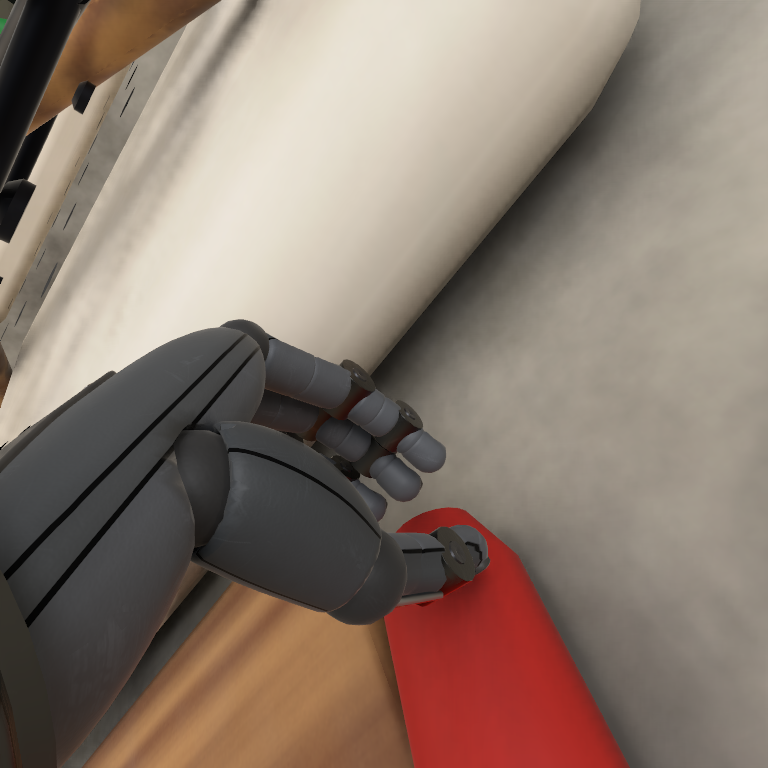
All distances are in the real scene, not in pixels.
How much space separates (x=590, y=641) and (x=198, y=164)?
0.915ft

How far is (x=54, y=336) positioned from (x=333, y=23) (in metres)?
0.42

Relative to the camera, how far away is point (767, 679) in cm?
12.2

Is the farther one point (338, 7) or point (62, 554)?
point (338, 7)

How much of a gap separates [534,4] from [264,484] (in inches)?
6.94

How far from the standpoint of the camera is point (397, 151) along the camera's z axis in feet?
0.59

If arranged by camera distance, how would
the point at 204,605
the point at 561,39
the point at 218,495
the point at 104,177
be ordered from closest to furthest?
the point at 218,495
the point at 561,39
the point at 204,605
the point at 104,177

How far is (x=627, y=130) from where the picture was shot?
21.0 centimetres

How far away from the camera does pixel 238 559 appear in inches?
3.10

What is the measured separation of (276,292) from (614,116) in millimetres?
163

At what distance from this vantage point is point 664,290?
174mm

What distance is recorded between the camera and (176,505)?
7.0 cm

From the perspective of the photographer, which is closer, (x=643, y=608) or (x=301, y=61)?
(x=643, y=608)

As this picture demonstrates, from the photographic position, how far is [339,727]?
0.19 metres

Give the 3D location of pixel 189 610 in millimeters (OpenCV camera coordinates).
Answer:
(-129, 151, 337)

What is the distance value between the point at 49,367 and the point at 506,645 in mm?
439

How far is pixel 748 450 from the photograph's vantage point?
0.14 m

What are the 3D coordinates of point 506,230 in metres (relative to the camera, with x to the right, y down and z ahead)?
(0.058, -0.073, 0.241)

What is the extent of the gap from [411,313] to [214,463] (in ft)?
0.53

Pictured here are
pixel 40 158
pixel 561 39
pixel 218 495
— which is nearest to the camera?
pixel 218 495

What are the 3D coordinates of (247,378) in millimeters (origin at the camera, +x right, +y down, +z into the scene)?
(-27, -1, 101)

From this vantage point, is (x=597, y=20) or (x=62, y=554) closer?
(x=62, y=554)

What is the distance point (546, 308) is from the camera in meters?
0.21
